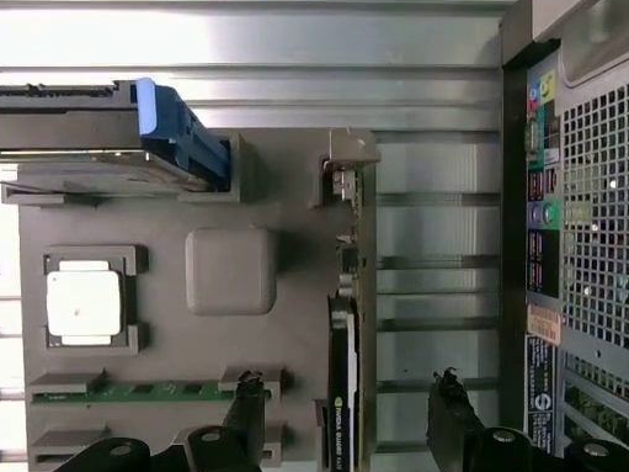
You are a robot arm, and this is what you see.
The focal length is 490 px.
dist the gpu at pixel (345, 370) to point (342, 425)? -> about 2.7 cm
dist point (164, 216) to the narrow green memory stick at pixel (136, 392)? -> about 10.6 cm
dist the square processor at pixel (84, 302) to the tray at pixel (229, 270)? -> about 16.7 cm
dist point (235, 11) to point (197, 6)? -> about 2.4 cm
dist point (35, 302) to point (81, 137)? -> about 19.3 cm
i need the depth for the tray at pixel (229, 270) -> about 16.0 cm
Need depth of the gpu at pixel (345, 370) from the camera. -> about 22.5 cm
